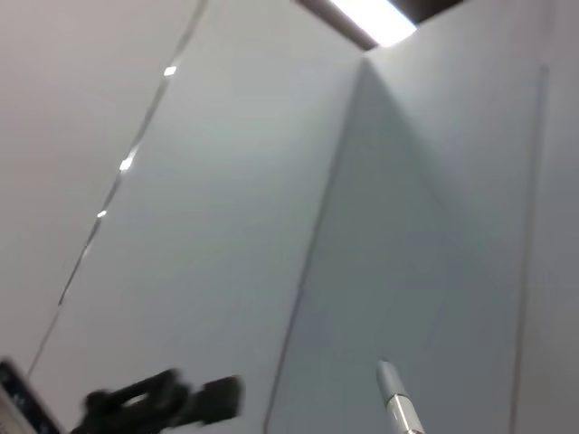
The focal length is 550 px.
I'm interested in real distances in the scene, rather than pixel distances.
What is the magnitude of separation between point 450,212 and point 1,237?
610mm

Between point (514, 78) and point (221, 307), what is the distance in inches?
22.13

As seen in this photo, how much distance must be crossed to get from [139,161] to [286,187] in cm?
26.9

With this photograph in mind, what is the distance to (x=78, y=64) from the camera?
853mm

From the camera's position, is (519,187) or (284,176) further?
(284,176)

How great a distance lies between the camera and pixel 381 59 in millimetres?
1128

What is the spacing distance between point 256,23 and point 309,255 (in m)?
0.461

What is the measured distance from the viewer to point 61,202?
79.1 cm

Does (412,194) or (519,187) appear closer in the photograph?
(519,187)

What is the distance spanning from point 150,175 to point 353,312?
38.4 cm

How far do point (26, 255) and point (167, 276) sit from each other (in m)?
0.197

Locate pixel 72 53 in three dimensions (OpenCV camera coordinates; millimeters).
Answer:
(-343, -254, 854)

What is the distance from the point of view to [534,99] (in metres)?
0.748

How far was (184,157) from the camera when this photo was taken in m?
0.914

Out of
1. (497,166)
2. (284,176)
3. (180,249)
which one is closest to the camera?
(497,166)

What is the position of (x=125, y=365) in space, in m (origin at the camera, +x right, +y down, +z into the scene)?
(-0.240, 0.208, 0.780)

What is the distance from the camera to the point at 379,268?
0.828m

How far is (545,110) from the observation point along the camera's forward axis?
0.722 metres

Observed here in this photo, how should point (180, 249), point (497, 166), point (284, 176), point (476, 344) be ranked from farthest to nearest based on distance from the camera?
point (284, 176) > point (180, 249) > point (497, 166) > point (476, 344)

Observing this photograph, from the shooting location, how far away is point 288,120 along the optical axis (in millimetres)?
1046

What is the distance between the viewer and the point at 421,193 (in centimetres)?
83.5

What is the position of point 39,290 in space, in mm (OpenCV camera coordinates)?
(-345, 98, 745)

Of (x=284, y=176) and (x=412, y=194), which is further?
(x=284, y=176)
